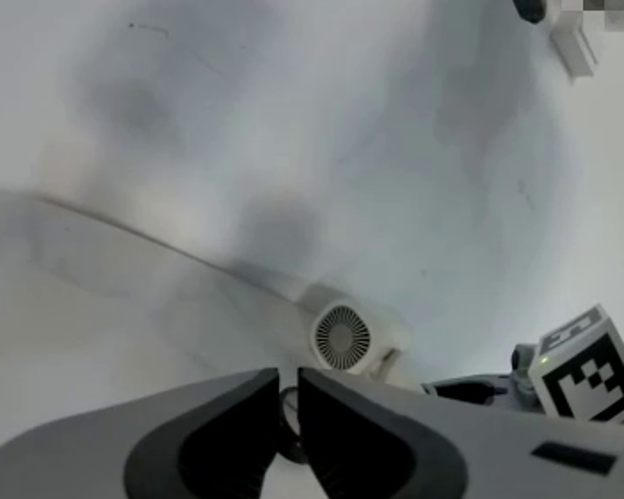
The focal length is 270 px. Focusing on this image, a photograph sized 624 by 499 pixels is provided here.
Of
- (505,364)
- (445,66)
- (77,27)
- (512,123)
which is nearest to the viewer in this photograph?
(77,27)

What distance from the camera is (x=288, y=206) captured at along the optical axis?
0.953 ft

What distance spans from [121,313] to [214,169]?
6.63 inches

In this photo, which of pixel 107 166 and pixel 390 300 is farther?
pixel 390 300

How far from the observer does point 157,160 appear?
0.798 ft

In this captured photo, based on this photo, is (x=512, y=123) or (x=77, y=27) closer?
(x=77, y=27)

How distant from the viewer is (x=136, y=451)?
4.5 centimetres

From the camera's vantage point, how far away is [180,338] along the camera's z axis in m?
0.174

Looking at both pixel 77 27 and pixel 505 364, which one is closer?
pixel 77 27

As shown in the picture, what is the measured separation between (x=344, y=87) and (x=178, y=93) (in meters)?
0.170

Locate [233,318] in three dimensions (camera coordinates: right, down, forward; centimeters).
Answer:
(-7.1, 6.4, 23.6)

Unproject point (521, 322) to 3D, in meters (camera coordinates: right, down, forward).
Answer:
(0.416, 0.145, 0.457)

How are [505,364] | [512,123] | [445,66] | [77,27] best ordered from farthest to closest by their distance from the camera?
[505,364], [512,123], [445,66], [77,27]

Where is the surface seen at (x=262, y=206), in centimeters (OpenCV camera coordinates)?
(-5.4, -4.6, 28.4)

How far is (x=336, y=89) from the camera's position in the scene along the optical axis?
0.255m

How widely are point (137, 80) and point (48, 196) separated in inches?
6.66

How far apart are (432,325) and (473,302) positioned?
0.261 ft

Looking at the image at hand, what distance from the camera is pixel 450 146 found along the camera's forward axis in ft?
0.988

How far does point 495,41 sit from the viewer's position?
0.260 m

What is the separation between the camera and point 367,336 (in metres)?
0.232

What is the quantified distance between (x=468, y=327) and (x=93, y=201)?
0.568m

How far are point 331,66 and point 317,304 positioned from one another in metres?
0.277

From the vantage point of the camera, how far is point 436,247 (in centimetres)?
34.7
